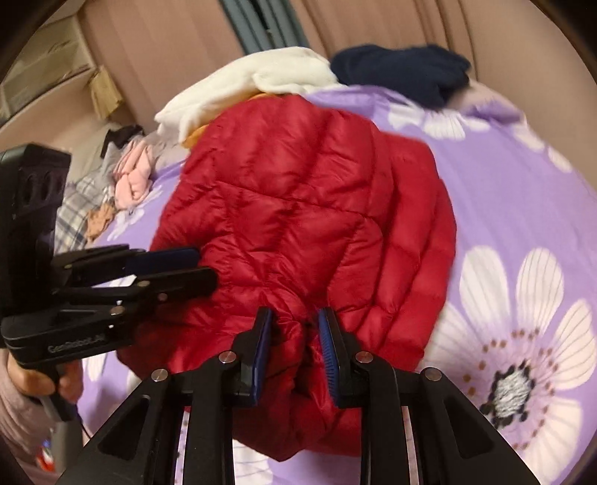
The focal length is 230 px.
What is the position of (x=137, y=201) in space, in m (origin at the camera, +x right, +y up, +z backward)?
(-0.545, 0.183, -0.631)

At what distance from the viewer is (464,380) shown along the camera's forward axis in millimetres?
104

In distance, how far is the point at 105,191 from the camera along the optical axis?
0.601 m

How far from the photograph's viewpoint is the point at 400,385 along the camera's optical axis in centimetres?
6.5

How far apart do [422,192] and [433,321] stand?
8.2cm

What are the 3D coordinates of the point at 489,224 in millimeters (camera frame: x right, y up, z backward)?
(185, 30, -165)

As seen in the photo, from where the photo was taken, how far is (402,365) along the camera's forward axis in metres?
0.107

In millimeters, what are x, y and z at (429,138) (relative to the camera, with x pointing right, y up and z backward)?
(204, 181, -283)

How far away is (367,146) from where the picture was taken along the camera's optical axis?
0.398ft

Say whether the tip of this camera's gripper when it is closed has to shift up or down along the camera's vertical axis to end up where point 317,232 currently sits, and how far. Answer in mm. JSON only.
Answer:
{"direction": "up", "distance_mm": 48}

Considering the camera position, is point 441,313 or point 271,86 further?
point 271,86

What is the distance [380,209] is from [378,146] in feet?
0.144

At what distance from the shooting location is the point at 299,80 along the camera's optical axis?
0.443m

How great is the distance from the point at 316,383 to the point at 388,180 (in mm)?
120

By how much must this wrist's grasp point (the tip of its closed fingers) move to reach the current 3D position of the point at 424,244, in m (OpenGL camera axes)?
(0.079, 0.044, -0.002)

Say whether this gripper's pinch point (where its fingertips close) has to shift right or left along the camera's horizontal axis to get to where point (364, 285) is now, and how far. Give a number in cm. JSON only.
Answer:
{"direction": "right", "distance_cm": 3.4}

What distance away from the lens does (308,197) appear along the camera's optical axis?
0.385 feet

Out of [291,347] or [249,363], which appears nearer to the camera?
[249,363]

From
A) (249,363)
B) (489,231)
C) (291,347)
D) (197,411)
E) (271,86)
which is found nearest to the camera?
(197,411)

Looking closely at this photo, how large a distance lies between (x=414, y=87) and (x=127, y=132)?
1597mm

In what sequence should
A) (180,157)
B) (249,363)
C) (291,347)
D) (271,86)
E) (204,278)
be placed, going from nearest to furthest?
(249,363) < (291,347) < (204,278) < (271,86) < (180,157)

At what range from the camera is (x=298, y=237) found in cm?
11.7

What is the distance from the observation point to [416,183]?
0.134 meters

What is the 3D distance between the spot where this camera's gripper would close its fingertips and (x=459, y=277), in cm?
12.8

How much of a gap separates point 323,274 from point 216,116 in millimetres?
603

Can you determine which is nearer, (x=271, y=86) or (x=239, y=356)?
(x=239, y=356)

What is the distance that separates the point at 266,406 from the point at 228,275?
0.074 meters
